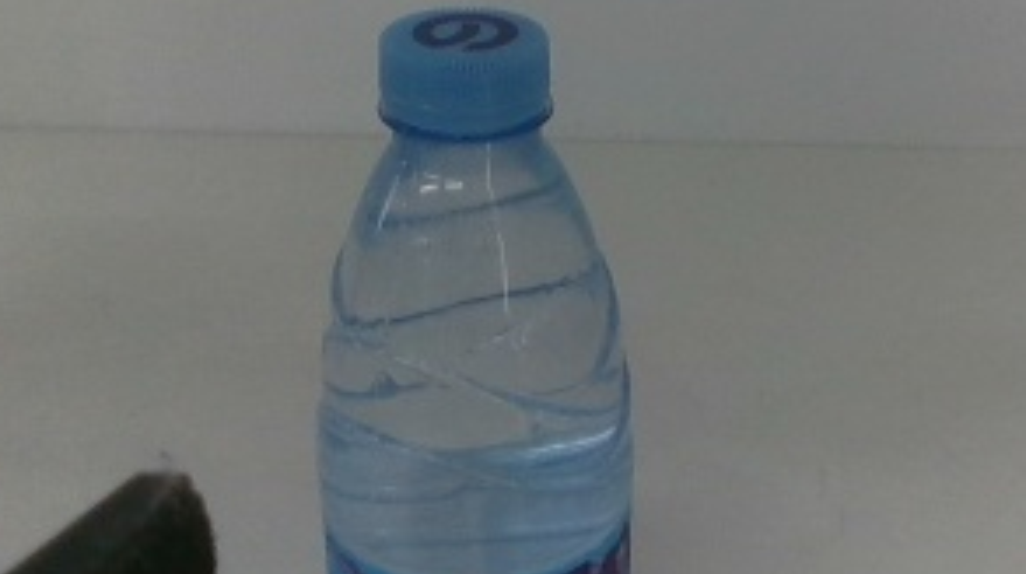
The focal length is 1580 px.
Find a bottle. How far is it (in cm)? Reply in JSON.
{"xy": [474, 439], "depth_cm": 31.3}
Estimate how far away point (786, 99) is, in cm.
65.9
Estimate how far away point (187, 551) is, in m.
0.108
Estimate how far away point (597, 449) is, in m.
0.328
